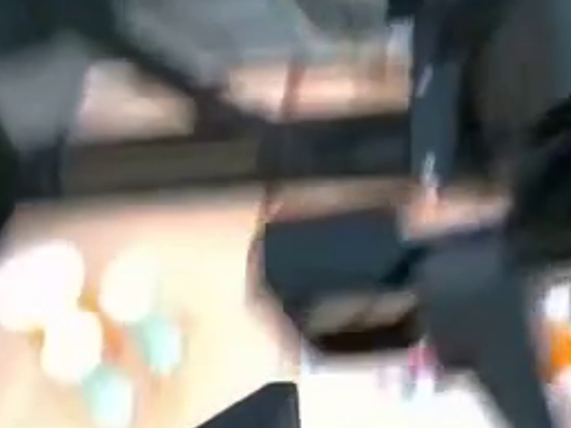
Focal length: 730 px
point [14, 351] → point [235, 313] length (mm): 134
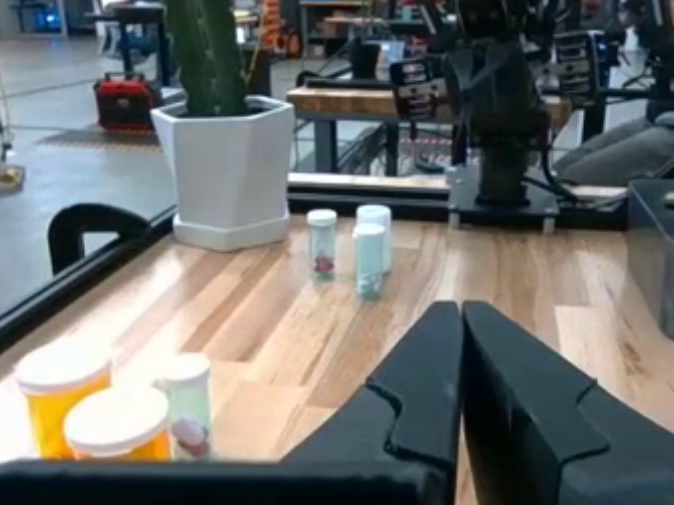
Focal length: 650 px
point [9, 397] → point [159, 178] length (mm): 3871
